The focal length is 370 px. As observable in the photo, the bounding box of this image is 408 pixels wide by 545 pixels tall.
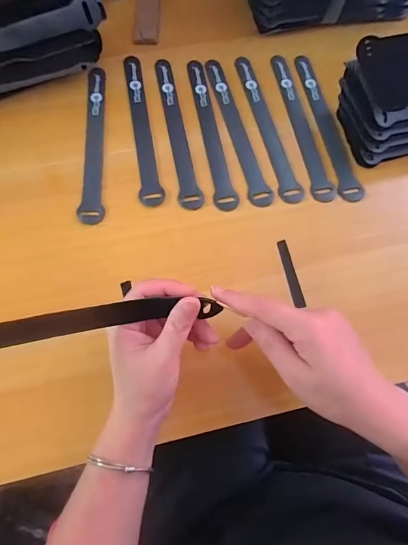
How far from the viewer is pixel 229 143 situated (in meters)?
0.428

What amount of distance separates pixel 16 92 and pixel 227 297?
1.176 ft

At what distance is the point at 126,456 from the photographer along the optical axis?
27.6 cm

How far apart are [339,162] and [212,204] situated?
15.6cm

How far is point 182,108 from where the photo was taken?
1.451 feet

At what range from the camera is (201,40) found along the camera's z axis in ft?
1.568

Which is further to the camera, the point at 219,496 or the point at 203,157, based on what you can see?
the point at 203,157

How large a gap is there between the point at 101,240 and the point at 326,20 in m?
0.415

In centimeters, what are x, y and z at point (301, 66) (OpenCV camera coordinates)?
(12.5, -26.4, 47.7)

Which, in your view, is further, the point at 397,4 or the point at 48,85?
the point at 397,4

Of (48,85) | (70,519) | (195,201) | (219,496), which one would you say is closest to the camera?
(70,519)

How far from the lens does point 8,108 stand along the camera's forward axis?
0.419 m

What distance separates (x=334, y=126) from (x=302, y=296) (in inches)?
8.55

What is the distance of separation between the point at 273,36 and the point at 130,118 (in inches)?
9.00

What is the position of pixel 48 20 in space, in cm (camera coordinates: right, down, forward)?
(-16.0, -26.0, 38.1)

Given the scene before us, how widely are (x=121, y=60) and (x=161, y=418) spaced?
0.421 m

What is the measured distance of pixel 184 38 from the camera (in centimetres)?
47.8

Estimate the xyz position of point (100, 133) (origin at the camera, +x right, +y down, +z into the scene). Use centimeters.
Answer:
(-11.9, -16.0, 42.5)

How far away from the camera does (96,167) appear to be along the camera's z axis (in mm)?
408

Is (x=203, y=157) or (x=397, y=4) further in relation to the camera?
(x=397, y=4)

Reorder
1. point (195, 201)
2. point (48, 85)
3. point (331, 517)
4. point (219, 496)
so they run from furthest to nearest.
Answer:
1. point (48, 85)
2. point (195, 201)
3. point (219, 496)
4. point (331, 517)

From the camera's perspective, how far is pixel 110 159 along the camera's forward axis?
41.4 cm

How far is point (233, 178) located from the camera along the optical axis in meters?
0.410
